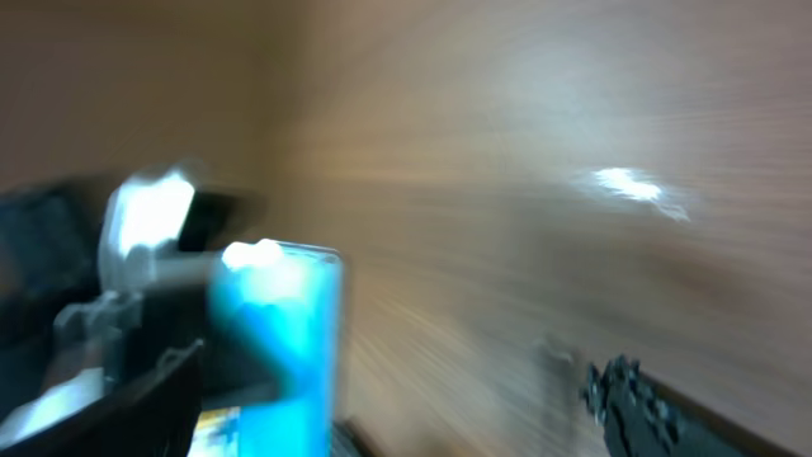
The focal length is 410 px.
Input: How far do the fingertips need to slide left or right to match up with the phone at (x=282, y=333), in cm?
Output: Probably 5.3 cm left.
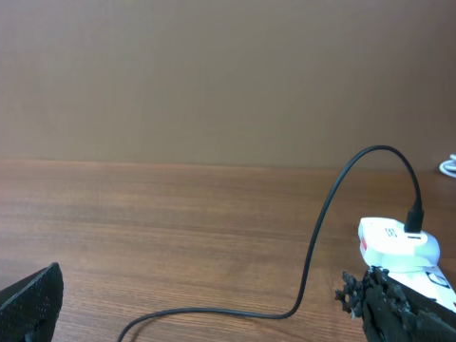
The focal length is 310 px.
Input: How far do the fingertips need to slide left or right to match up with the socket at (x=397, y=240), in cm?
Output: Probably 18.3 cm right.
